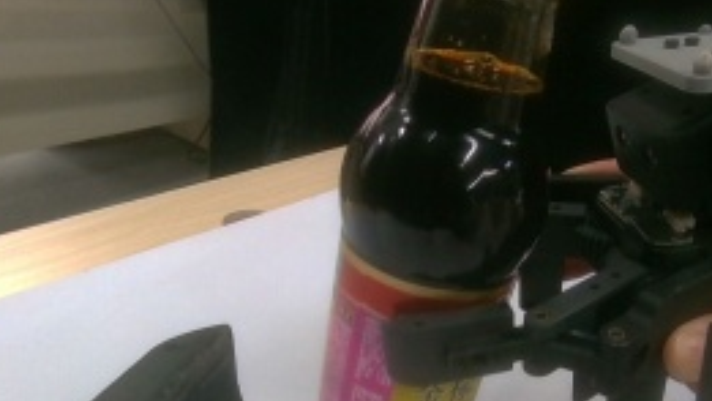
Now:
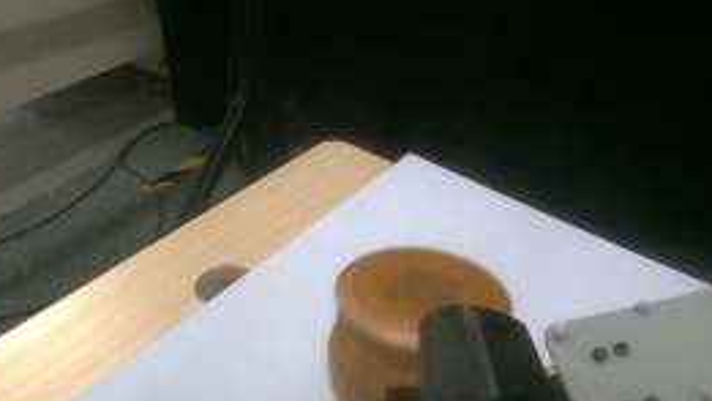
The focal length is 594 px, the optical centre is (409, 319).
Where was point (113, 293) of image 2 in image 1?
[143, 213]
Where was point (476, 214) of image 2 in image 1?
hidden
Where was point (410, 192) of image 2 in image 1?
hidden
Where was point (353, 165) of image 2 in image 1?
hidden
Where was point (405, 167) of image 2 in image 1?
hidden
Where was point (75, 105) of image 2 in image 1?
[116, 160]
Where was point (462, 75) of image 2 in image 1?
hidden
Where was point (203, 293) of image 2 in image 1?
[230, 225]
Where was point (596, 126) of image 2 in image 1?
hidden
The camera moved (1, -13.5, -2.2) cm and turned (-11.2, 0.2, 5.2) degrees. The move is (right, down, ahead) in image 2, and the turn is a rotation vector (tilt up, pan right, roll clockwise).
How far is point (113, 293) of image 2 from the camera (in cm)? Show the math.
Same point in image 1: (143, 213)
Lens distortion: small
With the camera's turn undone = (143, 213) rotated by (11.2, -0.2, -5.2) degrees = (112, 114)
Disparity in y = 114 - 293 = -179 px
Pixels from centre = 114 - 319 = -205 px
Depth = (focal length × move down - pixels from centre × move ahead) / disparity = (594 × (-13.5) - (-205) × (-2.2)) / (-179) = (-8019 - 451) / (-179) = -8470 / (-179) = 47.3 cm
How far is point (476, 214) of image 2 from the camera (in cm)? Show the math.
Same point in image 1: hidden, so can't triangulate
Depth ≈ 57.2 cm
